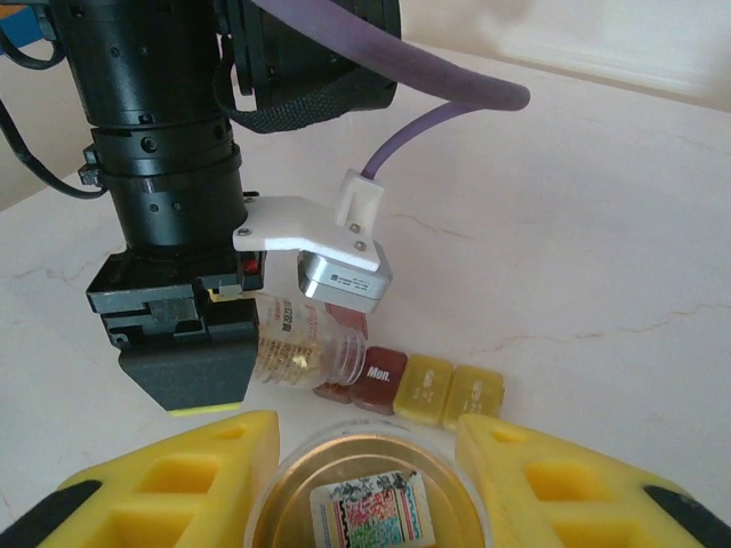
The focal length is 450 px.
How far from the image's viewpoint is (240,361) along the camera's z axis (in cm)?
19.3

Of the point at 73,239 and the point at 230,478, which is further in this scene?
the point at 73,239

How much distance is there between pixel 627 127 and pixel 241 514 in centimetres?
49.5

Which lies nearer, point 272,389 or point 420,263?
point 272,389

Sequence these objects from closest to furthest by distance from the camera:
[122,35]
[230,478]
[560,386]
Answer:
[230,478] < [122,35] < [560,386]

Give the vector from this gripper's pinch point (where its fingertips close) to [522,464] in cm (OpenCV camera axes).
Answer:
(2.4, -0.4, -2.4)

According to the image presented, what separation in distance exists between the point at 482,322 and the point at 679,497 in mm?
260

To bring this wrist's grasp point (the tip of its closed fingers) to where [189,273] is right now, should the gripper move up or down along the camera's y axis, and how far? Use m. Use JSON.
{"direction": "up", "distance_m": 0.034}

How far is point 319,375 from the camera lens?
257 millimetres

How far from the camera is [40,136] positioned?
0.589m

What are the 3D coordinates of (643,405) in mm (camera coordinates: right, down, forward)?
(164, 77, 260)

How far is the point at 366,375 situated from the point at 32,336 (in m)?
0.308

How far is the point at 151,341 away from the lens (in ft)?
0.615

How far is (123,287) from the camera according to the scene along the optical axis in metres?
0.173

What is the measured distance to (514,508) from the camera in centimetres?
5.9

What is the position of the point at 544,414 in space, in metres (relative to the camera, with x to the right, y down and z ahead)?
(0.108, 0.084, 0.267)

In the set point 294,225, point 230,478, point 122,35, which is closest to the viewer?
point 230,478

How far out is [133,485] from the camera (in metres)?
0.064

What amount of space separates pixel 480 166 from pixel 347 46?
35.6cm

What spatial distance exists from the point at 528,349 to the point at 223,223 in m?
0.213

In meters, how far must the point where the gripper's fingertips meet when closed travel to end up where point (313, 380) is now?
0.169

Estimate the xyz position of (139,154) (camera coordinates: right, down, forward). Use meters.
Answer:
(-0.082, -0.044, 0.163)

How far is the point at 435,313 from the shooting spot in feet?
1.083

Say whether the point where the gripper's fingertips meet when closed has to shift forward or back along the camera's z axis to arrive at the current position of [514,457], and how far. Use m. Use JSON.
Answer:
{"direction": "back", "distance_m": 0.022}

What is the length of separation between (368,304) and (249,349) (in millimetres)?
66

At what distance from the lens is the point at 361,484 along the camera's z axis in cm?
7.4
